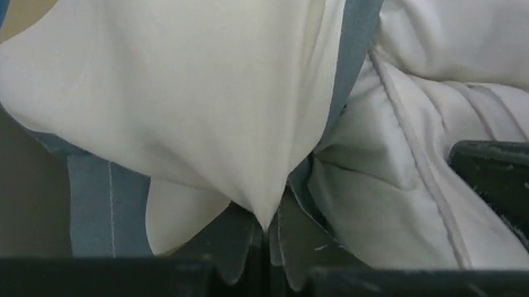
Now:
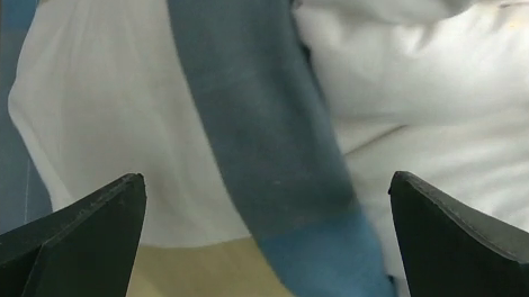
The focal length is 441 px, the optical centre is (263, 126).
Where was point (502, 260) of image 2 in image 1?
on the gripper
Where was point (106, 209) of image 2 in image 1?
on the gripper
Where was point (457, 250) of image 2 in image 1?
on the gripper
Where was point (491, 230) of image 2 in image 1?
on the gripper
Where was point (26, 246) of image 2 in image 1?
on the gripper
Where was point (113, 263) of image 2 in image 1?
on the gripper
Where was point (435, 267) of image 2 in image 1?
on the gripper
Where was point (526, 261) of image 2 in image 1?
on the gripper
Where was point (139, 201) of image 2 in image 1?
on the gripper
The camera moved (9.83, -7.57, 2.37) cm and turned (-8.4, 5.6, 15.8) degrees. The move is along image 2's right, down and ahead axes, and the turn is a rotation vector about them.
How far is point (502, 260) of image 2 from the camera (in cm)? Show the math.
In image 1: it moves with the camera, so can't triangulate
Depth by eye ~ 7.8 cm
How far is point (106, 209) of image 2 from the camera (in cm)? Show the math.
In image 1: it moves with the camera, so can't triangulate
Depth by eye ~ 11.4 cm
